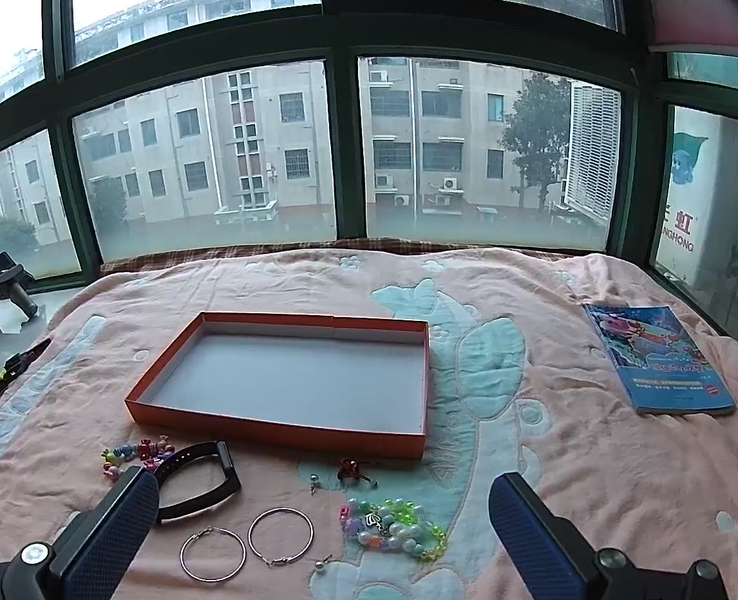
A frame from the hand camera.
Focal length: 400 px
camera range to the orange tray @ 281,425: 0.318 m
which nearer the surface at 513,535 or the pink blanket @ 609,474: The surface at 513,535
Distance (the orange tray @ 281,425, the pink blanket @ 609,474): 0.300 m
direct distance the surface at 143,464–the surface at 513,535: 0.342 m
the blue book @ 654,358 distance from lens: 0.423 m
